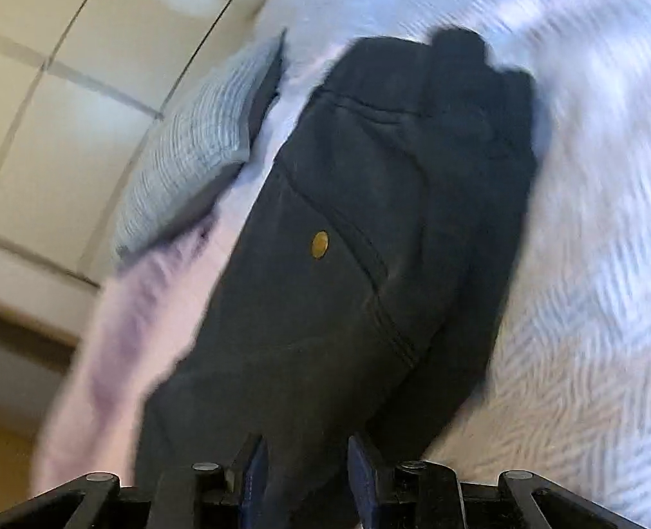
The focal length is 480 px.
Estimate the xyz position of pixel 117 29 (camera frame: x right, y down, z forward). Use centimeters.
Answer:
(-98.7, -118.7, 197.4)

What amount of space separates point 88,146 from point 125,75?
39.1 centimetres

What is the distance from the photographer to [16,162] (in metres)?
1.88

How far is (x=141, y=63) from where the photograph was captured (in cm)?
206.5

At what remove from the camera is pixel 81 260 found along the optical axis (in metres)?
2.10

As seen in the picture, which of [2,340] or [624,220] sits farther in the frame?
[2,340]

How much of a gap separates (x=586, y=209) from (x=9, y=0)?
2.58 meters

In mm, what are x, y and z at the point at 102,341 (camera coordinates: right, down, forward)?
(-389, 126, 760)

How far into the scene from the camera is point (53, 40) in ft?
6.04

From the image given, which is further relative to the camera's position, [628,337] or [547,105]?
[547,105]

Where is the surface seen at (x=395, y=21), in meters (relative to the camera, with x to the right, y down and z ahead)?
(0.071, -0.244, 0.428)

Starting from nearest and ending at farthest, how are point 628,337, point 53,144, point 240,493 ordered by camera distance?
point 240,493, point 628,337, point 53,144

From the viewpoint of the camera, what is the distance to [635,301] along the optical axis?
11.5cm

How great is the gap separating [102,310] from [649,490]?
0.85 meters

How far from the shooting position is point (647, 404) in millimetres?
101

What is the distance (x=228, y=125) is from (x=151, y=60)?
5.946 ft

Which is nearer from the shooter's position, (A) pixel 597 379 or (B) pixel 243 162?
(A) pixel 597 379

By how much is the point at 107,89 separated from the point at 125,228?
1676 millimetres

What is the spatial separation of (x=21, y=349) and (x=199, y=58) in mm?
2010

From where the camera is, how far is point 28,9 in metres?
1.74

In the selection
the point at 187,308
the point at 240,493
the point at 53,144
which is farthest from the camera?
the point at 53,144

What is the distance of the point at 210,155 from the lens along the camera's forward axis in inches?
24.31

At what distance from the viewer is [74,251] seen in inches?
81.95
